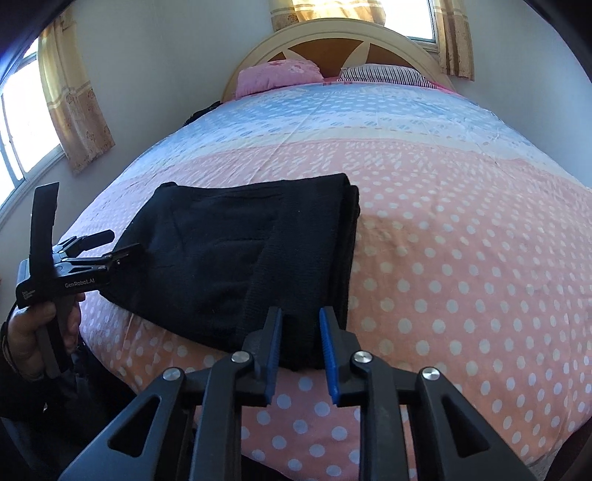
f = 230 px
What's the camera's distance to pixel <127, 365>?
(a) 0.156 m
(b) 0.325 m
(c) 0.075 m
-> (a) 0.156 m
depth of pixel <239, 74>
(a) 2.465 m
(b) 5.172 m
(c) 1.175 m
-> (c) 1.175 m
Depth-wise, how much farther is pixel <408, 195> than pixel <248, 269>?
(a) 0.036 m
(b) 0.090 m
(c) 0.057 m
(d) 0.023 m
-> (c) 0.057 m
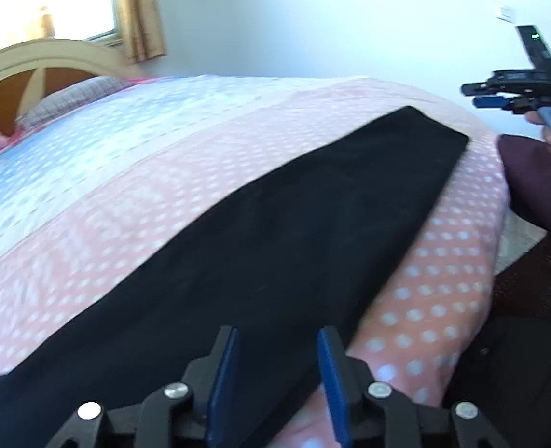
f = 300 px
What's the camera's distance to pixel <373, 254>?
(a) 0.883 m
(b) 0.220 m
(c) 0.349 m
(d) 0.555 m
-> (b) 0.220 m
depth of pixel <139, 39>
(a) 1.509 m
(b) 3.675 m
(c) 5.736 m
(d) 2.355 m
-> (a) 1.509 m
Depth-wise, how much farther is pixel <363, 212> than pixel <438, 416>?
(a) 0.196 m
(b) 0.047 m
(c) 0.096 m
-> (a) 0.196 m
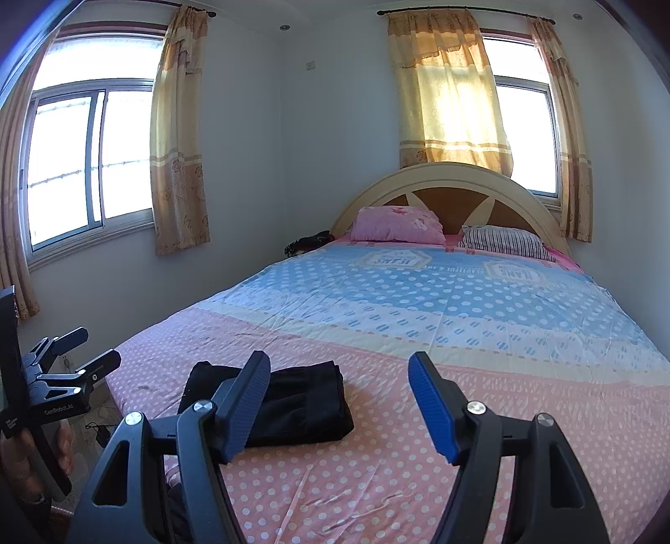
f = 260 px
What's the camera's distance to pixel <490, 427>?
(a) 0.022 m
(b) 0.037 m
(c) 0.103 m
(d) 0.062 m
-> (d) 0.062 m
depth of pixel <163, 214>
(a) 1.225 m
(b) 0.119 m
(c) 0.564 m
(d) 0.259 m
-> (a) 1.225 m
